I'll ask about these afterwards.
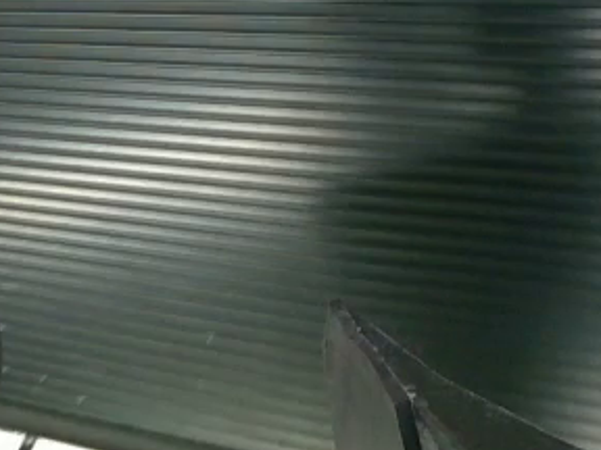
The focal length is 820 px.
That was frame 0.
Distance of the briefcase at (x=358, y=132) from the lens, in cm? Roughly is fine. 24
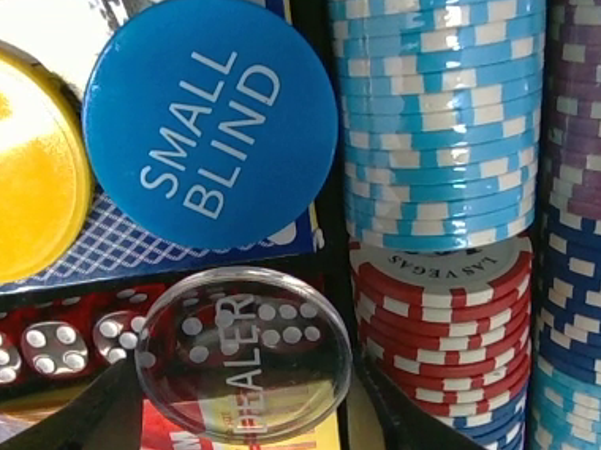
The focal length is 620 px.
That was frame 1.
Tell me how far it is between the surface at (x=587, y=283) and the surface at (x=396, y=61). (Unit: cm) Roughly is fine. 7
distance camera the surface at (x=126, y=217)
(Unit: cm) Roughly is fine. 13
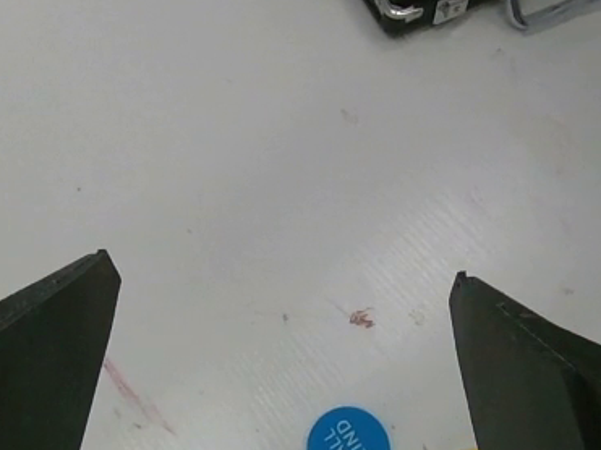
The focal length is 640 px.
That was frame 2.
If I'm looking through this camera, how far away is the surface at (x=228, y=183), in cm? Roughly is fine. 45
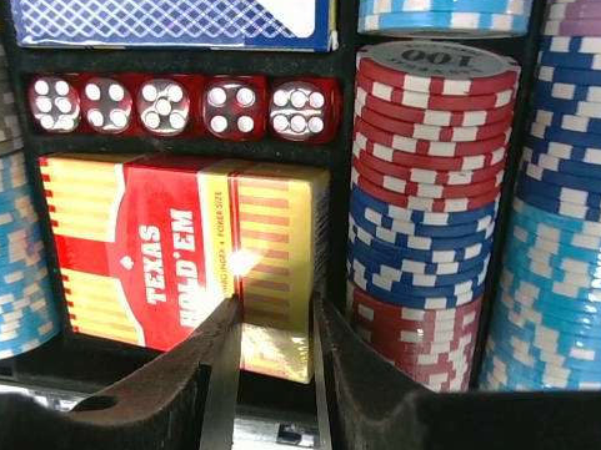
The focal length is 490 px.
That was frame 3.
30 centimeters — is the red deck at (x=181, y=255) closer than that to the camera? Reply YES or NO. YES.
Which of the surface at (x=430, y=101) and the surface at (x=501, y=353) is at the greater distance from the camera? surface at (x=501, y=353)
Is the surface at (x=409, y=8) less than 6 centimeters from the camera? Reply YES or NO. NO.
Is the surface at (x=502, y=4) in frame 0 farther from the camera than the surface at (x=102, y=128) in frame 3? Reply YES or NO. YES.
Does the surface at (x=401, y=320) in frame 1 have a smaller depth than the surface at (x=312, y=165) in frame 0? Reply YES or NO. YES.
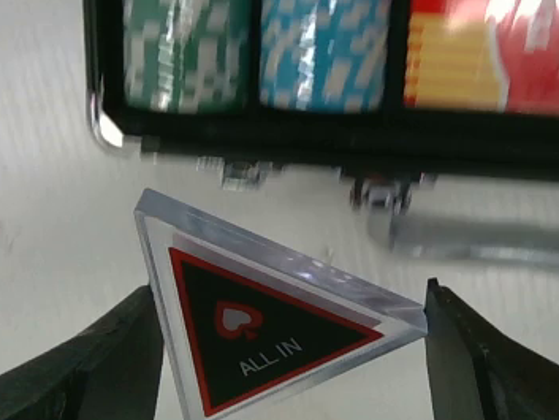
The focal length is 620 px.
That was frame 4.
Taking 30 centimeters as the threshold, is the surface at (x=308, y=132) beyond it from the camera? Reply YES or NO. NO.
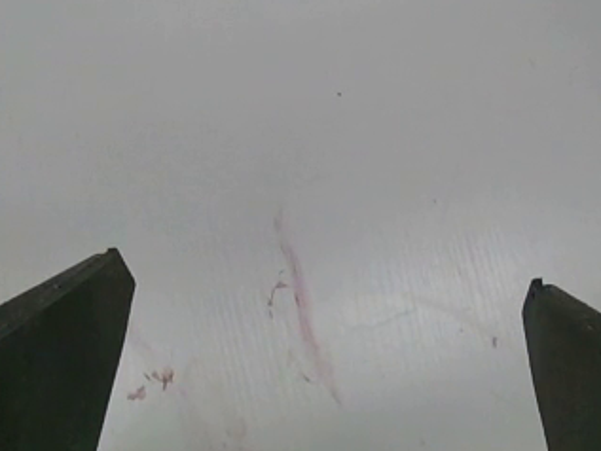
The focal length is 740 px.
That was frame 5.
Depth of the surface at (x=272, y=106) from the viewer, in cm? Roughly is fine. 44
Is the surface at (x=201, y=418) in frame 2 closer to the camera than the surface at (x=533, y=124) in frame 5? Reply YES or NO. YES.
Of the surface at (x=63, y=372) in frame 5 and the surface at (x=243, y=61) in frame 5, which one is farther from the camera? surface at (x=243, y=61) in frame 5
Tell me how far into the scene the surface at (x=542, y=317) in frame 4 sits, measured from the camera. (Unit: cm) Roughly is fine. 24
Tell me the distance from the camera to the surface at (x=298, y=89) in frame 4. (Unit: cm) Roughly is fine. 18
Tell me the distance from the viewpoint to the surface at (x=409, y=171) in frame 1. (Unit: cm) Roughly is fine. 12
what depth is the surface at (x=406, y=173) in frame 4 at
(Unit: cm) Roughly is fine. 19
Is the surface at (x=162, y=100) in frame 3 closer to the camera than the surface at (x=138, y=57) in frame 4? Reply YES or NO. YES.
